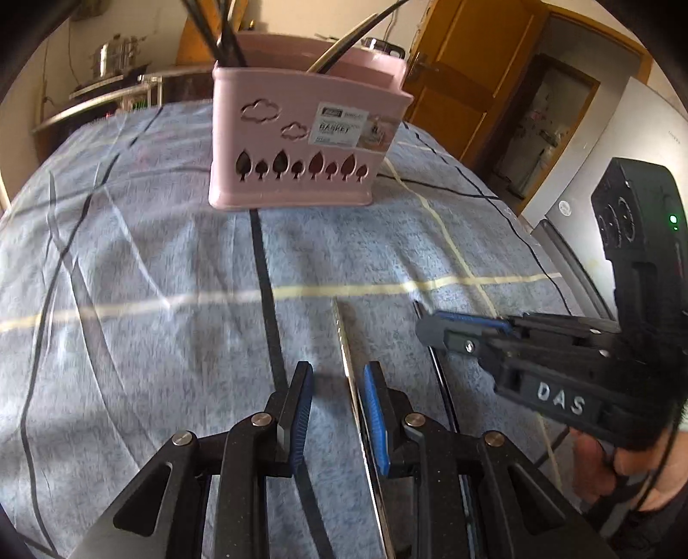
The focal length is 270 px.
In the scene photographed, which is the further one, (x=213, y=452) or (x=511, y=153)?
(x=511, y=153)

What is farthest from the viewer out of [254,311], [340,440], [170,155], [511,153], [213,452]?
[511,153]

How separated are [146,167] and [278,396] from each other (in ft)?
0.851

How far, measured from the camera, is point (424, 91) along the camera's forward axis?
1.043 metres

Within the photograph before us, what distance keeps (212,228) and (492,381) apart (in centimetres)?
22.0

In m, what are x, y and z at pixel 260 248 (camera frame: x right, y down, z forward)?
(-0.053, -0.034, 0.166)

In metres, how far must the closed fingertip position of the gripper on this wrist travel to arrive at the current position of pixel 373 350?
0.025

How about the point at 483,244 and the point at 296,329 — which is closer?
the point at 296,329

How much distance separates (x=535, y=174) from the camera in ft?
8.927

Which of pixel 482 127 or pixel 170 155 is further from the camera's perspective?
pixel 482 127

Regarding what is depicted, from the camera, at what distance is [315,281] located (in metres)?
0.163

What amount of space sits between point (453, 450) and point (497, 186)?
3705 mm

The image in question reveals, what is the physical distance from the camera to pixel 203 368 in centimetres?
11.3

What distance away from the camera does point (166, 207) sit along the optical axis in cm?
16.6

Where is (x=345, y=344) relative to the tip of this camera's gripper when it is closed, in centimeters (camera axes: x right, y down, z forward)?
(0.2, -1.1, 1.3)

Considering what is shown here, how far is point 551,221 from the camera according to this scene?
0.700 metres

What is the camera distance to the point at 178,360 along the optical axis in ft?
0.363

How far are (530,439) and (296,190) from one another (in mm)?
261

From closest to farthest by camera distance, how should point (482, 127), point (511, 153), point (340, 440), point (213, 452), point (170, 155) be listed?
point (213, 452), point (340, 440), point (170, 155), point (482, 127), point (511, 153)

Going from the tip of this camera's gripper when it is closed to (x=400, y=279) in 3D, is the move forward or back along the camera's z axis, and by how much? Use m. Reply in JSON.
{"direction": "forward", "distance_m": 0.054}

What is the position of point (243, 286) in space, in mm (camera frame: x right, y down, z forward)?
(-57, -9, 147)

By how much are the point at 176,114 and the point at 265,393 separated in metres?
0.451

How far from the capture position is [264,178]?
0.181m

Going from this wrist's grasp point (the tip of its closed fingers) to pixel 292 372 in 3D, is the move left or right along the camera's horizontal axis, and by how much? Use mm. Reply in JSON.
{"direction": "left", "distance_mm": 24}

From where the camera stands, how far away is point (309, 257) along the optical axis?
17.3cm

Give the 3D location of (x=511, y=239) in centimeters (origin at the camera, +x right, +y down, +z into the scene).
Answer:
(22.3, -8.1, 28.6)

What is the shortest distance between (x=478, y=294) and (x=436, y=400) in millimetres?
106
